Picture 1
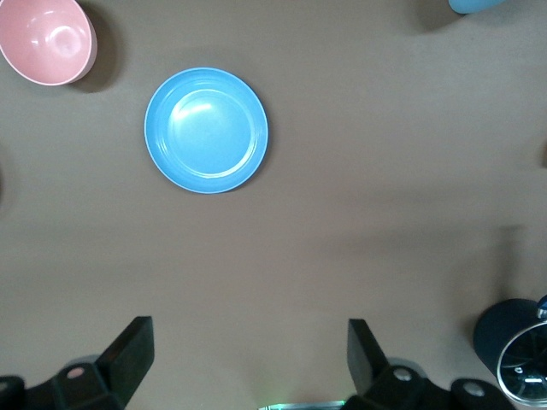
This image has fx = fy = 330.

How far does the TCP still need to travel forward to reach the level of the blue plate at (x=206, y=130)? 0.404 m.
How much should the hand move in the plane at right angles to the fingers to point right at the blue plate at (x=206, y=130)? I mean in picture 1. Left: 0.100 m / up: 0.140 m.
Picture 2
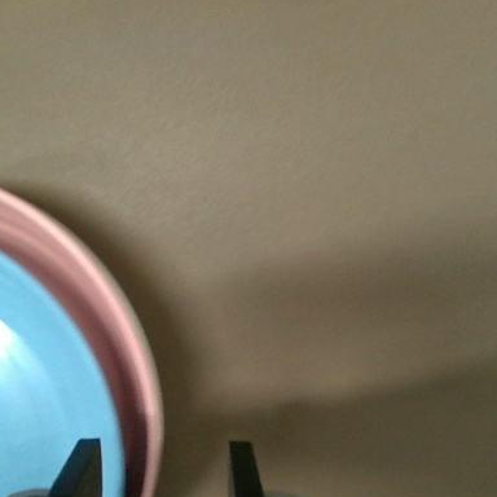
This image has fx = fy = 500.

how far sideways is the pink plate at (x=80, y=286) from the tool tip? Left: 0.036 m.
